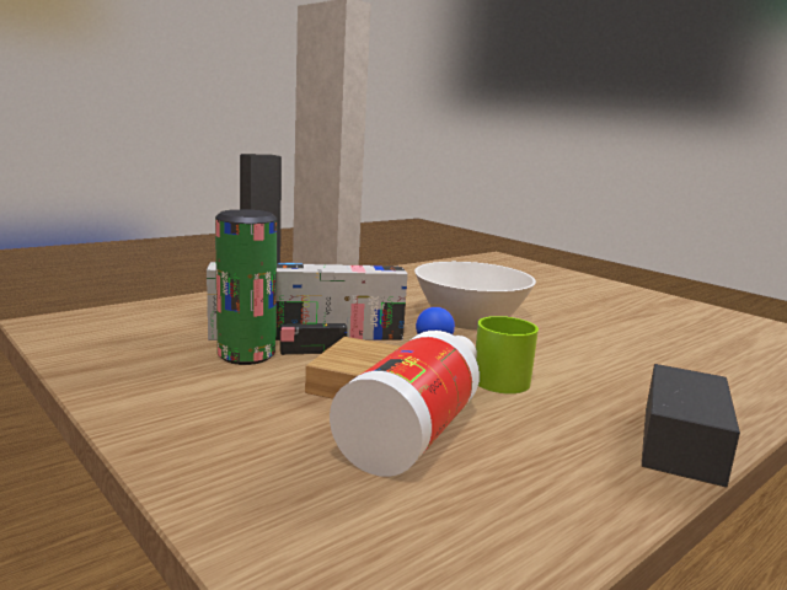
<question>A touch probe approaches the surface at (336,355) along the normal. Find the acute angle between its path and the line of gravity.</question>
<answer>0 degrees</answer>
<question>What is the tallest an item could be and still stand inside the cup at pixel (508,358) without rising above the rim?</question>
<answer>5 centimetres</answer>
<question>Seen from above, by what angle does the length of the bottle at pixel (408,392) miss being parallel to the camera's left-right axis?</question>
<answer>64 degrees</answer>
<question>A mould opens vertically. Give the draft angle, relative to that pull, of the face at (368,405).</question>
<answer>0 degrees</answer>
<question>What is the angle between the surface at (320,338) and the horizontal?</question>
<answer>90 degrees</answer>
